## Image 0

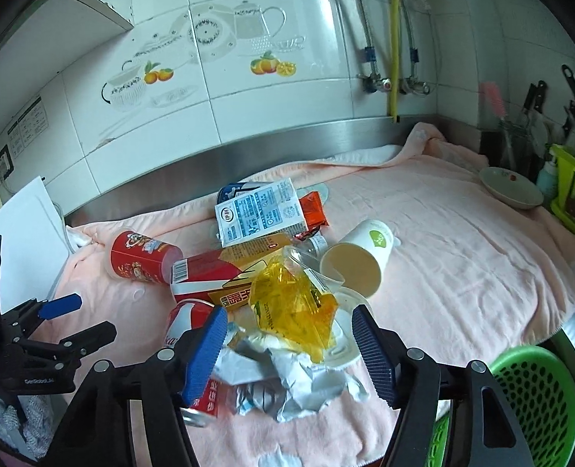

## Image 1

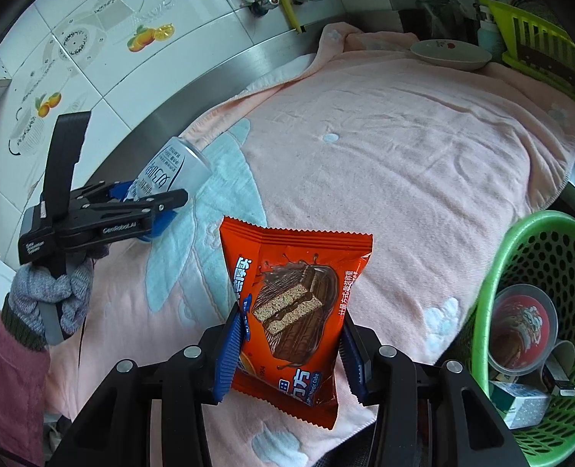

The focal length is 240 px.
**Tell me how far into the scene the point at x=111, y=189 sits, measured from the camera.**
As far as I can tell, the point at x=111, y=189 is 20.6 centimeters from the camera.

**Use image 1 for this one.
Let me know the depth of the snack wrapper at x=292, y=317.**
The distance between the lens and the snack wrapper at x=292, y=317 is 9.8 centimeters.

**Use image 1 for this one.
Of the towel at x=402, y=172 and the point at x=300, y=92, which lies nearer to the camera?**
Checking the towel at x=402, y=172 against the point at x=300, y=92, the one with less depth is the towel at x=402, y=172.

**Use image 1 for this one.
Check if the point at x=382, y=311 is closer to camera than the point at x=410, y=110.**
yes

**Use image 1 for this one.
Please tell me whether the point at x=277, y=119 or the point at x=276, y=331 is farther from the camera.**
Out of the point at x=277, y=119 and the point at x=276, y=331, the one further from the camera is the point at x=277, y=119.

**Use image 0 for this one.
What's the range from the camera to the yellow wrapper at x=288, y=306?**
The yellow wrapper at x=288, y=306 has a depth from the camera of 14.1 centimeters.

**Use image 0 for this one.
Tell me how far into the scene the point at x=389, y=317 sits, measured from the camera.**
The distance from the camera to the point at x=389, y=317 is 21.7 centimeters.

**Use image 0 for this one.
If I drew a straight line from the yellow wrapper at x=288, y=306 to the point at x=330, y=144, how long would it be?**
Measured point to point, the yellow wrapper at x=288, y=306 and the point at x=330, y=144 are 46.5 centimeters apart.

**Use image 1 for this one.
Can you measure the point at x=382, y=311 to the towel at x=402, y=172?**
The distance of the point at x=382, y=311 from the towel at x=402, y=172 is about 12.6 centimeters.

